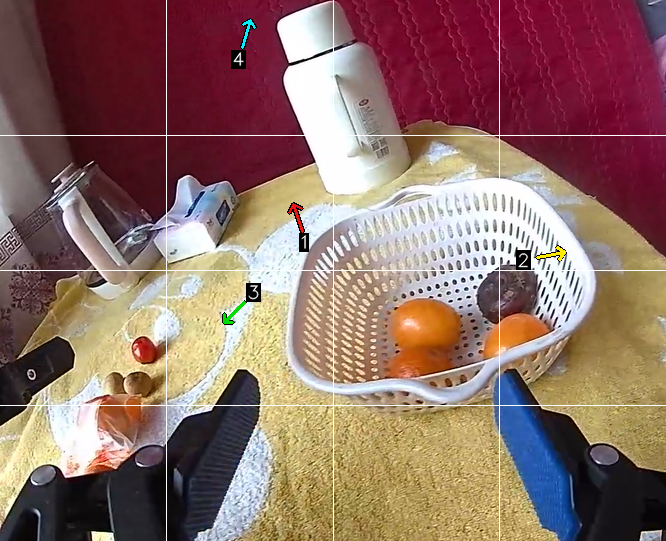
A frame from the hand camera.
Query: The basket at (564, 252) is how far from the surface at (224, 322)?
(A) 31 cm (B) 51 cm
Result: (A)
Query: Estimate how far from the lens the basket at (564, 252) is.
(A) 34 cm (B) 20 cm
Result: (B)
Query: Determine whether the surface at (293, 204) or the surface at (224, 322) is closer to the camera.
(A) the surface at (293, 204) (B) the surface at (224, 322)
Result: (B)
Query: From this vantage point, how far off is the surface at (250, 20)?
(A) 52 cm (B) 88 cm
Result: (B)
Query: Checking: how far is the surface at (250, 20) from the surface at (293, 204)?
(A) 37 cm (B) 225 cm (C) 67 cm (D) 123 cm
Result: (C)
